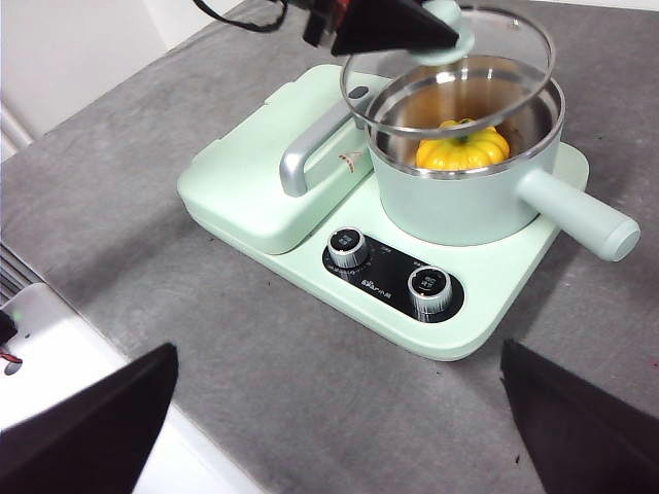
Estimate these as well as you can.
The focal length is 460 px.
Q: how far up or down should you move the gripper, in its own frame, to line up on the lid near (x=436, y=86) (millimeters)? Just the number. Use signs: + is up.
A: 54
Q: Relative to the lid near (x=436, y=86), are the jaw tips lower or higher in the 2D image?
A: lower
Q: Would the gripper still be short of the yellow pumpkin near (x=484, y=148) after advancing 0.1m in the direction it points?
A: yes
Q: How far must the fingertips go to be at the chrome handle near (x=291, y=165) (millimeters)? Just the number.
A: 317
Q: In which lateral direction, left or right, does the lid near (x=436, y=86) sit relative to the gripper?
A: right
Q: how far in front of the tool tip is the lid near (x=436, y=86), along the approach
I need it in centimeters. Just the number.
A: 34.0
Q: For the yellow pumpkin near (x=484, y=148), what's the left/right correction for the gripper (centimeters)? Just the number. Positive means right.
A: 12.3
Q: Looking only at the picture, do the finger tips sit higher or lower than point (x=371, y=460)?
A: higher
